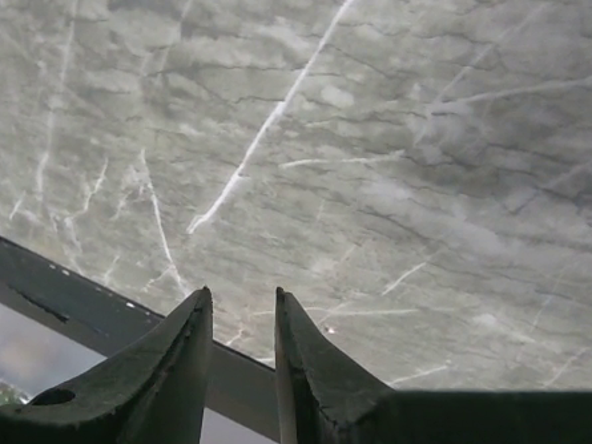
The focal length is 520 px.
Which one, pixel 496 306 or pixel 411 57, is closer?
pixel 411 57

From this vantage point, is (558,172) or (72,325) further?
(72,325)

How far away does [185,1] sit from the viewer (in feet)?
0.510

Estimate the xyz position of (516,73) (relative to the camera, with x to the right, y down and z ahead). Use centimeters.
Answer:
(5.4, -3.7, 13.3)

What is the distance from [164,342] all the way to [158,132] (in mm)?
121

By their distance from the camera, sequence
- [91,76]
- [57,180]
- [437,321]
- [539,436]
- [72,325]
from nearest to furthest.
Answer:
[539,436], [91,76], [437,321], [57,180], [72,325]

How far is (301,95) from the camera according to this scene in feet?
0.536

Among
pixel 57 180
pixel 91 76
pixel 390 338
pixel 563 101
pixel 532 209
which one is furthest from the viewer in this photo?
pixel 57 180

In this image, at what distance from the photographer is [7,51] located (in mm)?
205

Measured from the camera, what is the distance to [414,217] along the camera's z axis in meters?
0.181

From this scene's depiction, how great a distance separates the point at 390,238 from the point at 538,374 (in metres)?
0.087

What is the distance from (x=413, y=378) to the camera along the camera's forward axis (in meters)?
0.257

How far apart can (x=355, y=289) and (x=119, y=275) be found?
0.162 m

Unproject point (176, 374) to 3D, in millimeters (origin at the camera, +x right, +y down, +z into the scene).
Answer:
(-22, 28, 95)

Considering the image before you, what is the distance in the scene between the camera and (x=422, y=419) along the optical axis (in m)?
0.033

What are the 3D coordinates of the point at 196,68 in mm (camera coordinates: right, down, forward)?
(-33, -51, 172)

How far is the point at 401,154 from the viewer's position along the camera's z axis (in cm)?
16.4

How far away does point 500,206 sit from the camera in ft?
0.536

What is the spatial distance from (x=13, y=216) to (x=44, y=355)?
268 mm

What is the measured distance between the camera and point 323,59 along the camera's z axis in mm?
151

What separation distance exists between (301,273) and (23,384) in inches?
26.04

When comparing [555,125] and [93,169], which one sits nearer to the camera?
[555,125]

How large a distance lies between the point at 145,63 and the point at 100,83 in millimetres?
28
